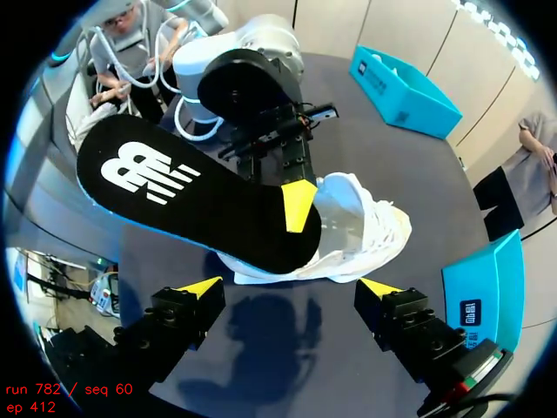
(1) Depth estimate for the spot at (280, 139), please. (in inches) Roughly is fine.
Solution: 6
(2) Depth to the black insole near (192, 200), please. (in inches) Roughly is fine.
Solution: 3
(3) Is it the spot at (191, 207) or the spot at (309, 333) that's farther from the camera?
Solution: spot at (309, 333)
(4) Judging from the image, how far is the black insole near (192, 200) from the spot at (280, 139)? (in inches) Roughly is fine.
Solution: 4
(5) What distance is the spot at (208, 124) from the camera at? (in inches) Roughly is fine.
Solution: 14
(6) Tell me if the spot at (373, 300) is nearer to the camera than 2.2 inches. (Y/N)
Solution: N
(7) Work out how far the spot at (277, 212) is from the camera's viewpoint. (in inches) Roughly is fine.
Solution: 6
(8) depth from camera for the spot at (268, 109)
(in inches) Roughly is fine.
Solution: 6
